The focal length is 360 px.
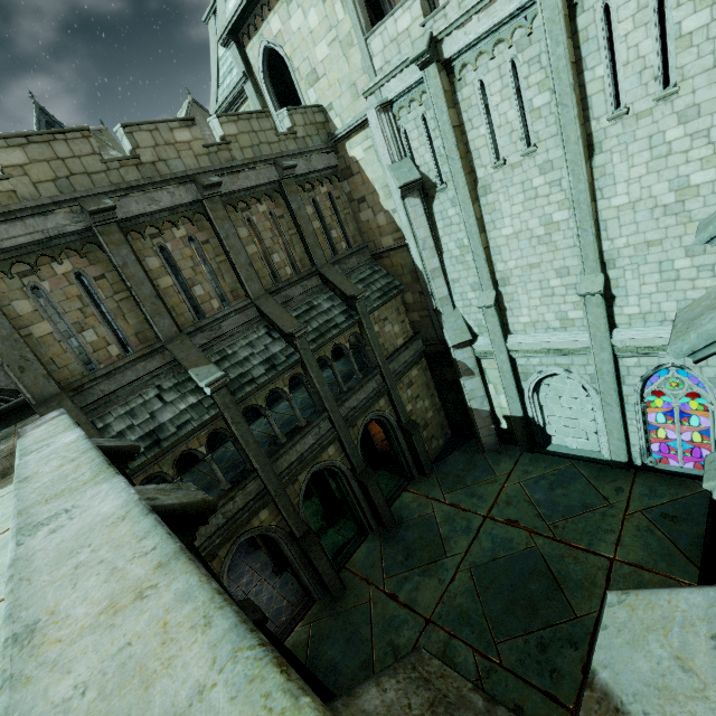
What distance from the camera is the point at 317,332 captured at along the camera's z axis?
13.1 m

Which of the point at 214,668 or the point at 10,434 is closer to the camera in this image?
the point at 214,668

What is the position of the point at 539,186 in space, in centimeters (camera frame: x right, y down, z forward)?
(569, -538, 1121)

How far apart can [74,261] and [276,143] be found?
7882 mm

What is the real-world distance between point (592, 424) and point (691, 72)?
10873 millimetres

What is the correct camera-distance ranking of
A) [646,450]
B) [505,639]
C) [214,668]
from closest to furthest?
[214,668]
[505,639]
[646,450]

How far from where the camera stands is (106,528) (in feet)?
7.85

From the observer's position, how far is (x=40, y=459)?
4.62m

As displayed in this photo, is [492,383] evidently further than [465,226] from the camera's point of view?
Yes

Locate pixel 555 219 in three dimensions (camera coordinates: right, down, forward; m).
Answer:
(6.24, -4.37, 11.31)

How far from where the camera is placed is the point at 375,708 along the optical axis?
1344mm

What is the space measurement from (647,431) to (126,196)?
712 inches

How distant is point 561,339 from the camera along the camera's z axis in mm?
12516

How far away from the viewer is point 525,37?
9758 millimetres

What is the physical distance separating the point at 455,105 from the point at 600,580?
15191 millimetres

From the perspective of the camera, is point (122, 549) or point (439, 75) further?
point (439, 75)

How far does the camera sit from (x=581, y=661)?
8945mm

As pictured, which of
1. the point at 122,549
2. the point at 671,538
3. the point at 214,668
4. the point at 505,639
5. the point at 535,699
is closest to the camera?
the point at 214,668

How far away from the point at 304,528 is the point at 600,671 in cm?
1216

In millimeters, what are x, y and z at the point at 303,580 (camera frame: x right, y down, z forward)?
(-1947, 7967, 12844)

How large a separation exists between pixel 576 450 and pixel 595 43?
13422 mm

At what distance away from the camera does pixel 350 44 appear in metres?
12.6

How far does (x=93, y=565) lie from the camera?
2.07 meters
